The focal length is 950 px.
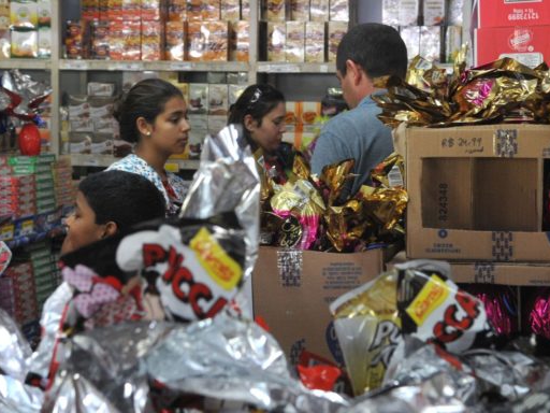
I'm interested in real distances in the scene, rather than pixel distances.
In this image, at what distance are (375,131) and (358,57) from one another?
0.34 meters

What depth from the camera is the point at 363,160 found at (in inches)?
114

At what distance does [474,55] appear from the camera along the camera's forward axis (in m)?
3.03

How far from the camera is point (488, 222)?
2115 mm

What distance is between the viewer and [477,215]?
2103mm

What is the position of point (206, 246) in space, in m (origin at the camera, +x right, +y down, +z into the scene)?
(-0.08, 0.05, 1.14)

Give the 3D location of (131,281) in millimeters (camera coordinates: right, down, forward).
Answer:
(-175, 91, 1157)

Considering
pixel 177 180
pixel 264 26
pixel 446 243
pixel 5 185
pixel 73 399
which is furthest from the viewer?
pixel 264 26

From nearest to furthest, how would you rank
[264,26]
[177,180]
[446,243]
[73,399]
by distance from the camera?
1. [73,399]
2. [446,243]
3. [177,180]
4. [264,26]

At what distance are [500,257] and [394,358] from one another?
736 millimetres

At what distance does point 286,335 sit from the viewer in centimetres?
200

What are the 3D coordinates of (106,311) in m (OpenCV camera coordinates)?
(-0.21, 0.13, 1.17)

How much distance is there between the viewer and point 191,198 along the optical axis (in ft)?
3.99

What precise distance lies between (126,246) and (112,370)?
0.15 m

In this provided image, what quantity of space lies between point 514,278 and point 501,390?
0.72 m

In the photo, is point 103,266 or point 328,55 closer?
point 103,266

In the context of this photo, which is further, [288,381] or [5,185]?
[5,185]

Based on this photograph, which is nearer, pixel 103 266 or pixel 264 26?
pixel 103 266

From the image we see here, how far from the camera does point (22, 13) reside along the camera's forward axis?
5.42 metres

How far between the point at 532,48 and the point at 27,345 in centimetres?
203

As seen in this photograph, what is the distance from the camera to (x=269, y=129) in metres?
4.21

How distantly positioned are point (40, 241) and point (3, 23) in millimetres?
1491

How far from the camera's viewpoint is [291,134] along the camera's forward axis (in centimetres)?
502
